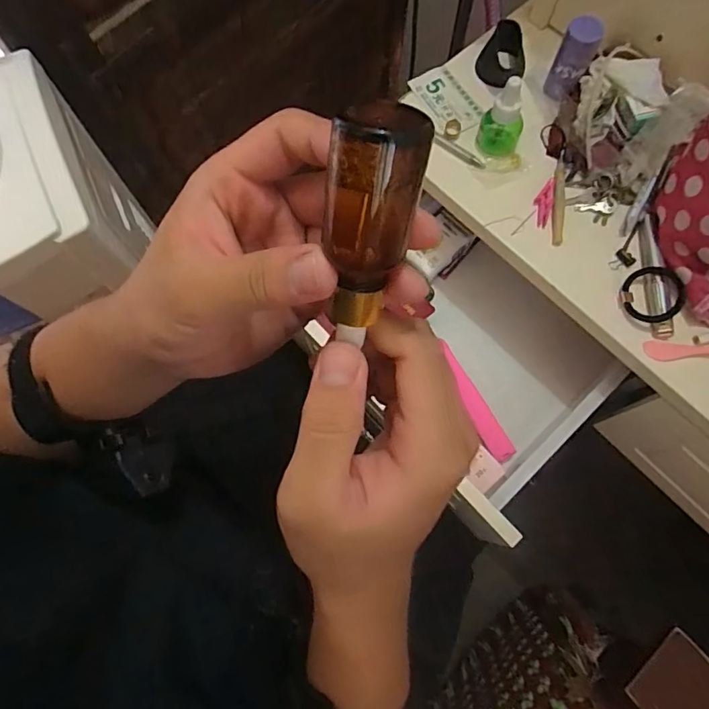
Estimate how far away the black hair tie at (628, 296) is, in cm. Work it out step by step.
Opposite edges: (619, 296), (685, 296)
Actual size ≈ 6.3 cm
Size in the image = 685 - 619 = 66 px
Focal length ≈ 490 px
Distance = focal length × actual size / size in the image = 490 × 6.3 / 66 = 46.8 cm
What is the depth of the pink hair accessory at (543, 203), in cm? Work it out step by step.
Opposite edges: (549, 178), (545, 227)
Actual size ≈ 5.0 cm
Size in the image = √((549 - 545)² + (227 - 178)²) = 49 px
Distance = focal length × actual size / size in the image = 490 × 5.0 / 49 = 50.0 cm
